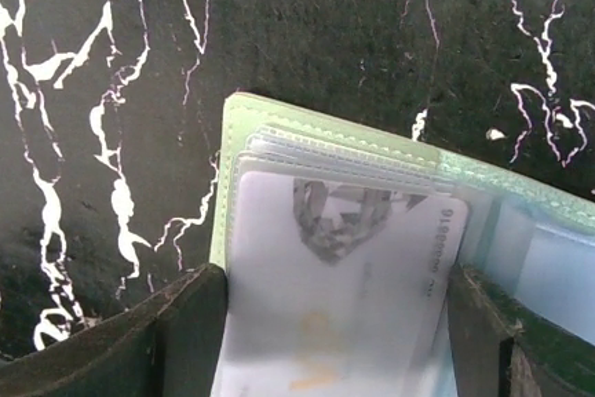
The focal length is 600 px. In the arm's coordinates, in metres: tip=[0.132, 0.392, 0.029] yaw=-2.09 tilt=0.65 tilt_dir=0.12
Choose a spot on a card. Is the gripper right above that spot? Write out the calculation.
Card: pixel (340, 250)
Going straight down, the gripper lands at: (334, 277)
Gap right in the picture ≈ 0.001 m
Gap up in the picture ≈ 0.008 m
Picture right, in the arm's axes = (cos(yaw), sin(yaw)) = (cos(-2.09), sin(-2.09)) = (-0.496, -0.868)
Picture up, in the arm's axes = (-sin(yaw), cos(yaw)) = (0.868, -0.496)
Move = gap right × picture right + gap up × picture up = 0.001 × (-0.496, -0.868) + 0.008 × (0.868, -0.496) = (0.006, -0.005) m
Target = tip + move = (0.132, 0.392) + (0.006, -0.005) = (0.138, 0.387) m
Length of the move = √(0.006² + (-0.005)²) = 0.008 m
Lined up (within 0.02 m)? 0.008 < 0.02, so yes
